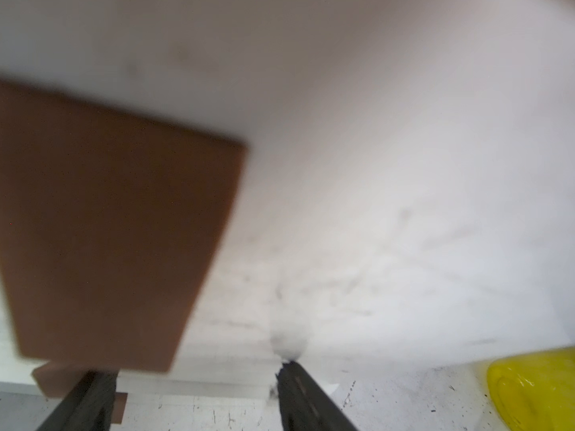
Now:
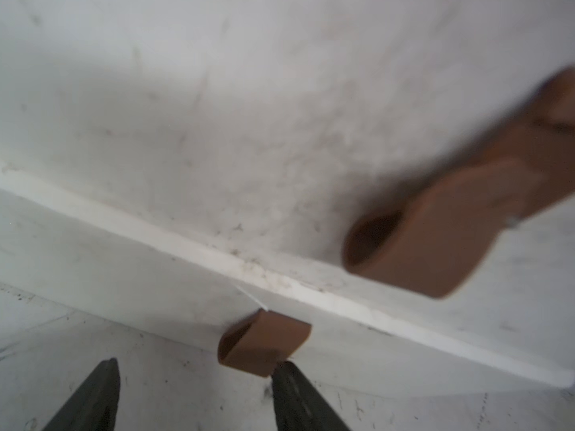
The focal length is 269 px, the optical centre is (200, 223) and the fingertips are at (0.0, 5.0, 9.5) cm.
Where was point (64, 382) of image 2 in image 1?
out of view
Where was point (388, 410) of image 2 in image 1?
[257, 415]
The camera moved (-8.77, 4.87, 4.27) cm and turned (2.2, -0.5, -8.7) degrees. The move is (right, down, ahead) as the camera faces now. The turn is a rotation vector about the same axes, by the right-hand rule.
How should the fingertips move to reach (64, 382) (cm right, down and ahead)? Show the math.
In image 1: out of view, so can't triangulate
Depth by eye ≈ 11.3 cm
Right of the camera ≈ -5.7 cm
Down from the camera ≈ 6.3 cm
From the fingertips = (right, down, depth) - fingertips = (-5.7, 6.3, 11.3) - (0.0, 5.0, 9.5) = (-5.7, 1.3, 1.8) cm
Between the fingers? no
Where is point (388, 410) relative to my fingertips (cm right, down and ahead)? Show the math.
In image 1: (257, 415)
Lens distortion: small
Without the rotation = (257, 415) rotated by (-2.2, 0.5, 8.7) degrees = (230, 438)
Shift in x = 230 - 388 = -158 px
Pixels from centre = 230 - 200 = 30 px
Depth = (focal length × move right - pixels from centre × move ahead) / shift = (269 × (-8.77) - 30 × 4.27) / (-158) = (-2359.13 - 128.1) / (-158) = -2487.23 / (-158) = 15.7 cm
Right of the camera ≈ 11.0 cm
Down from the camera ≈ 10.3 cm
From the fingertips = (right, down, depth) - fingertips = (11.0, 10.3, 15.7) - (0.0, 5.0, 9.5) = (11.0, 5.3, 6.2) cm
Between the fingers? no
